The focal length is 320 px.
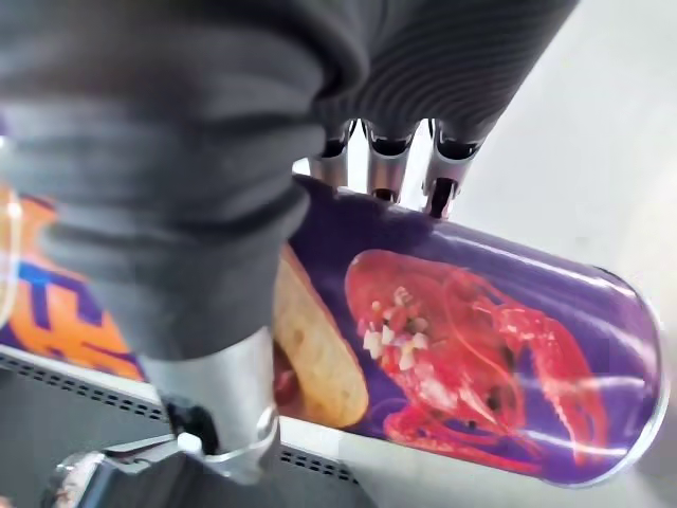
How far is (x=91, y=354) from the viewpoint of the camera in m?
0.092

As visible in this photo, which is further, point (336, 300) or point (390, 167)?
point (390, 167)

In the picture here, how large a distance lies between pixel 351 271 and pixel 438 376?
3.7 centimetres

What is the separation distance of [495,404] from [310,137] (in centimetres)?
8.5

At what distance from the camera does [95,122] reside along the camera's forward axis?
3.8cm

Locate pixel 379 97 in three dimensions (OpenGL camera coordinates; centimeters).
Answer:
(1.0, 3.6, -6.7)

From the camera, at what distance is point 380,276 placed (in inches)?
3.48

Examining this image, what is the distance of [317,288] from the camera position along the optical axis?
0.087 metres

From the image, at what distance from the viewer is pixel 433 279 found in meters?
0.090

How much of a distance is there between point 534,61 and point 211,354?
3.28 inches

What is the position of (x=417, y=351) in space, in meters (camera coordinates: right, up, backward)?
(0.024, -0.023, -0.087)

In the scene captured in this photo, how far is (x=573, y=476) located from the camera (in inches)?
3.64

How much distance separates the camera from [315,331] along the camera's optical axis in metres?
0.087

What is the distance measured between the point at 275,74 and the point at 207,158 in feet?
0.046

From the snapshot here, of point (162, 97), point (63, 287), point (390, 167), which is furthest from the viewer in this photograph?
point (390, 167)

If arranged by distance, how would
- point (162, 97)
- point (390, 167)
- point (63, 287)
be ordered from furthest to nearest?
1. point (390, 167)
2. point (63, 287)
3. point (162, 97)

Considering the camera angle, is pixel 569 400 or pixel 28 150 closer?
pixel 28 150

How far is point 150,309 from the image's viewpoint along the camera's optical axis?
5.2 centimetres

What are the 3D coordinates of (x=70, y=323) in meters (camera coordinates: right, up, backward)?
(-0.071, -0.015, -0.087)

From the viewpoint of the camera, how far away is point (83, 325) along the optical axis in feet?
0.288

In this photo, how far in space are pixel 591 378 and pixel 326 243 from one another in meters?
0.084

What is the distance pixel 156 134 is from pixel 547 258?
0.109m

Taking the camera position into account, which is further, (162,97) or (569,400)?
(569,400)
